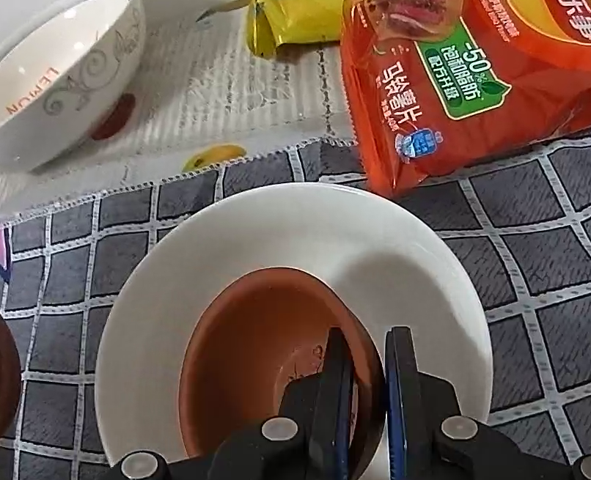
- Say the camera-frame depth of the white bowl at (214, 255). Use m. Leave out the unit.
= 0.159
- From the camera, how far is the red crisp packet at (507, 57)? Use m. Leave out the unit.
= 0.169
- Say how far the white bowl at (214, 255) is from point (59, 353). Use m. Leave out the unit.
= 0.129
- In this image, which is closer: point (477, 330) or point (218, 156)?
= point (477, 330)
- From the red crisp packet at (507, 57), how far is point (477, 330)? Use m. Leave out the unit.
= 0.126
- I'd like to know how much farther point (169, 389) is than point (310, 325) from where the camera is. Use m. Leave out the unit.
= 0.025
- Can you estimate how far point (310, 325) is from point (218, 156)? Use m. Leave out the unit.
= 0.145
